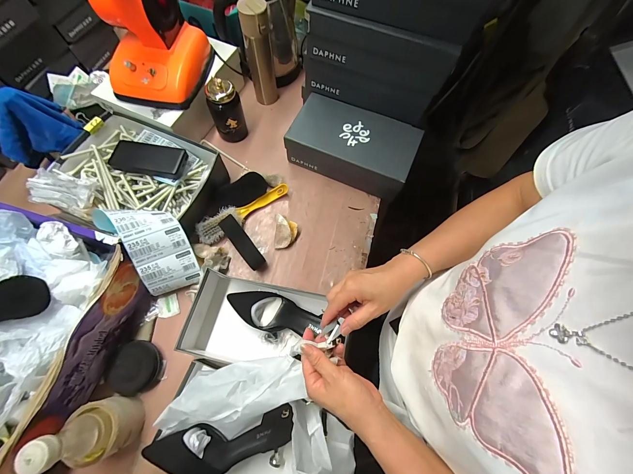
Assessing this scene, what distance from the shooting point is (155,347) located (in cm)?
54.8

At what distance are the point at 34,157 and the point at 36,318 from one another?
0.395 meters

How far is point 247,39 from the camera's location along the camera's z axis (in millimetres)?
628

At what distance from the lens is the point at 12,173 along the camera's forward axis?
2.280 ft

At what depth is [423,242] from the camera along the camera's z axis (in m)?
0.393

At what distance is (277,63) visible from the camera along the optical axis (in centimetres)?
76.7

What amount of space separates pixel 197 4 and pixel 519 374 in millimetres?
983

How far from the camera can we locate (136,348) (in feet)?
1.725

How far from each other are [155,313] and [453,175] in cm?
96.8

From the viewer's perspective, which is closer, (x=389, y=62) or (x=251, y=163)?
(x=389, y=62)

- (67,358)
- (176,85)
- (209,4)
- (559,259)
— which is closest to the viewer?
(559,259)

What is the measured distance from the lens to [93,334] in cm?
47.4

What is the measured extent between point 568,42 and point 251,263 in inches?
31.41

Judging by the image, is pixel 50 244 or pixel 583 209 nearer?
pixel 583 209

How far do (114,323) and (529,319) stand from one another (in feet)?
2.096

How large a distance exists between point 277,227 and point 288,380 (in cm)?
31.7

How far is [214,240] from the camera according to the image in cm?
61.7

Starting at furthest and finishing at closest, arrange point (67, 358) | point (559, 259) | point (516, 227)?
point (67, 358) > point (516, 227) > point (559, 259)

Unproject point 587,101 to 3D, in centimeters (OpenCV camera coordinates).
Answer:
(56.1, -28.0, 56.4)

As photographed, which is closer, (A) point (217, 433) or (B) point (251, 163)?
(A) point (217, 433)

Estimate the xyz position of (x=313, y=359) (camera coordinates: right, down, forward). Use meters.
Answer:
(-0.003, 0.159, 0.354)

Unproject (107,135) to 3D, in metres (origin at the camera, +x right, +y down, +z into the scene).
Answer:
(-0.506, -0.247, 0.659)

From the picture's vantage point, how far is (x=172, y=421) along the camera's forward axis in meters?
0.471
